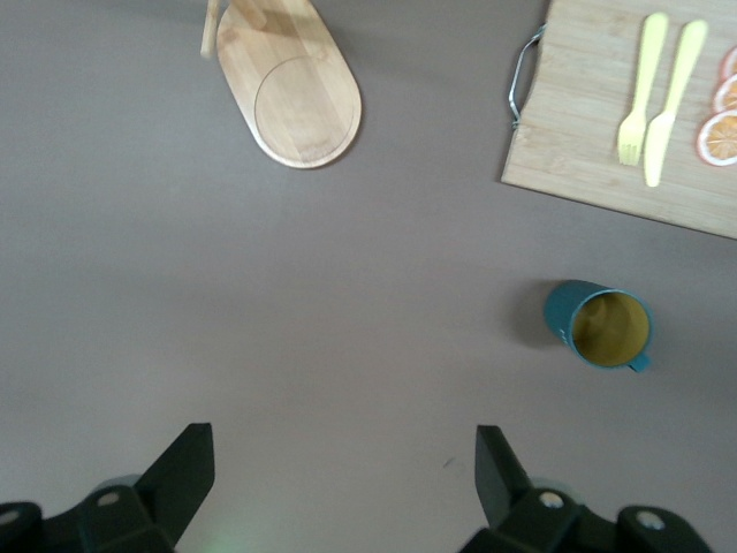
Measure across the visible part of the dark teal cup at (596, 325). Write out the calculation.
Real size ≈ 11.4 cm
Endpoints: (544, 313), (651, 338)
Size in pixels = √((651 - 544)² + (338 - 313)²) = 110 px
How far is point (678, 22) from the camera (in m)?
0.47
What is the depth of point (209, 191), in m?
0.56
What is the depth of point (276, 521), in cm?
61.2
